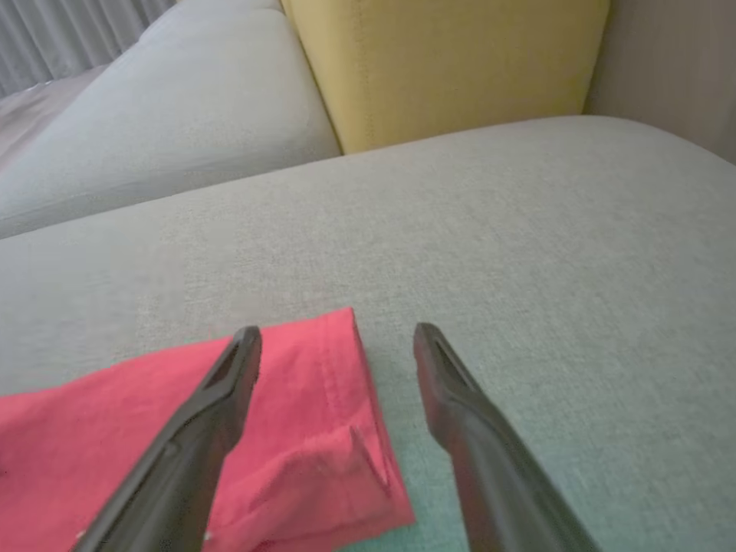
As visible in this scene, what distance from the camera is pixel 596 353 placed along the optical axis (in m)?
0.183

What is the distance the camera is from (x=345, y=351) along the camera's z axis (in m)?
0.157

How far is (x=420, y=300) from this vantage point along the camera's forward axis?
21.3cm

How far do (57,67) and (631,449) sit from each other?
13.920 feet

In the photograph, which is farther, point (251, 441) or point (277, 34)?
point (277, 34)

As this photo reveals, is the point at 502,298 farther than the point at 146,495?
Yes

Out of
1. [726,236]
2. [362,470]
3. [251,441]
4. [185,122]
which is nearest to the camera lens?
[362,470]

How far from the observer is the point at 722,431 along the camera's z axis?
154 mm

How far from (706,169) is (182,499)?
39.2 centimetres

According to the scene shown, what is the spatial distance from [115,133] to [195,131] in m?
0.141

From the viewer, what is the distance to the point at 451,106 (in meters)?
0.468

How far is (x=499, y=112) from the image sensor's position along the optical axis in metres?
0.485

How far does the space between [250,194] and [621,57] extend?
447mm

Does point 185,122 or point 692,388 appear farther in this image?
point 185,122

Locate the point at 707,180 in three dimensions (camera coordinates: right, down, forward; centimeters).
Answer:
(24.2, -6.8, 28.9)

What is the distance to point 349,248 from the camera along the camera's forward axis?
0.252 meters

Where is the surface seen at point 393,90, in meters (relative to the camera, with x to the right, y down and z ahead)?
(0.028, -0.211, 0.451)

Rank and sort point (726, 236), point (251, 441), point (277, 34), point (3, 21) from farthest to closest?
point (3, 21)
point (277, 34)
point (726, 236)
point (251, 441)

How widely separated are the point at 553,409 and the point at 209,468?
14.8 centimetres

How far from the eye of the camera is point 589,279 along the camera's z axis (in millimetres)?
217

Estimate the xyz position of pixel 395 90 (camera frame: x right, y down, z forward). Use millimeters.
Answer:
(30, -210, 451)

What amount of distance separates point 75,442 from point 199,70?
30.54 inches

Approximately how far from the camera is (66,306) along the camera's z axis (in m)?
0.238
